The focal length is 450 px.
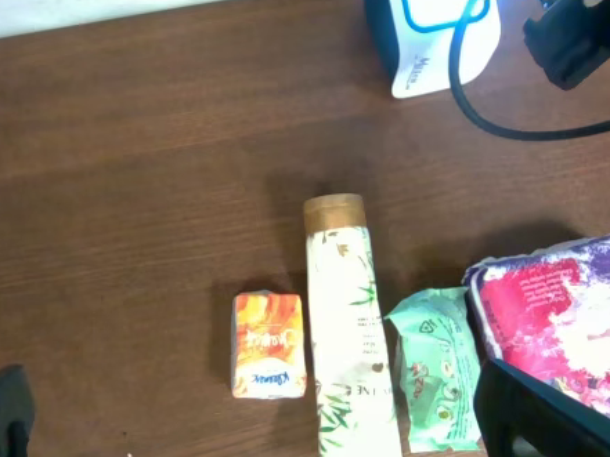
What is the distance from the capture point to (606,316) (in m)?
0.335

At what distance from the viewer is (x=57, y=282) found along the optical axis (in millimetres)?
354

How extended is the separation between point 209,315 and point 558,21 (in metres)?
0.302

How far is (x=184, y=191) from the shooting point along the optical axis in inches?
15.25

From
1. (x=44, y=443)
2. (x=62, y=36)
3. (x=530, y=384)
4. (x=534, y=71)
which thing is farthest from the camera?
(x=534, y=71)

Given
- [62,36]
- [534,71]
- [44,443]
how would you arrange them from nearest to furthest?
[44,443] < [62,36] < [534,71]

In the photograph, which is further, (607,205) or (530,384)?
(607,205)

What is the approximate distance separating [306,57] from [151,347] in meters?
0.302

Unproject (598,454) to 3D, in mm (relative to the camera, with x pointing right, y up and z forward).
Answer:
(41, -32, 68)

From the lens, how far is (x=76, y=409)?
331mm

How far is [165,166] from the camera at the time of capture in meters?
0.391

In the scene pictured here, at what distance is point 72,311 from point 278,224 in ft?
0.611

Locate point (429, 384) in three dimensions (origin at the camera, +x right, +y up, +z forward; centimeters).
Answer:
(8.7, -11.1, 32.7)

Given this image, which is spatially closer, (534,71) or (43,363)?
(43,363)

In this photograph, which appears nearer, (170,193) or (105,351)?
(105,351)

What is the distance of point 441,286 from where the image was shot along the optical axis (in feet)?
1.290

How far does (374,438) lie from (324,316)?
0.295ft

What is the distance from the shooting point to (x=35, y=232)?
0.362 metres

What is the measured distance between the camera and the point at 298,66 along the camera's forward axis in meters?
0.433

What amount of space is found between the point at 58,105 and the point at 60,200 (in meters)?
0.094

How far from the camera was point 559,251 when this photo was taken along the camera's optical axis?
35.9cm

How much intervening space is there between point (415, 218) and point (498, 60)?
0.190 m

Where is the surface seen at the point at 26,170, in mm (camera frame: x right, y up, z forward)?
(-247, 52, 375)
